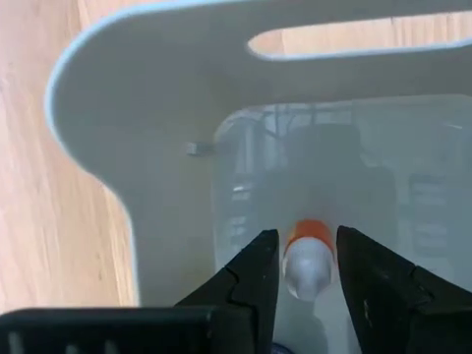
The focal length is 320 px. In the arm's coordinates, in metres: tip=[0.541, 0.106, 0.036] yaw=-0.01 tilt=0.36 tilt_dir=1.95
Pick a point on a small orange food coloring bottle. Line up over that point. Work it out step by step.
Small orange food coloring bottle: pixel (309, 258)
Going straight down, the gripper lands at: (305, 236)
Offset right in the picture ≈ 0.002 m
Offset up in the picture ≈ -0.004 m
Picture right, in the arm's axes = (cos(yaw), sin(yaw)) = (cos(-0.01), sin(-0.01)) = (1.000, -0.010)
Picture up, in the arm's axes = (-sin(yaw), cos(yaw)) = (0.010, 1.000)
Move = offset right * picture right + offset up * picture up = 0.002 * (1.000, -0.010) + (-0.004) * (0.010, 1.000) = (0.002, -0.004) m
New position = tip + move = (0.541, 0.106) + (0.002, -0.004) = (0.543, 0.102) m
Length of the move = sqrt(0.002^2 + (-0.004)^2) = 0.004 m
Lined up already (within 0.02 m)? 0.004 < 0.02, so yes
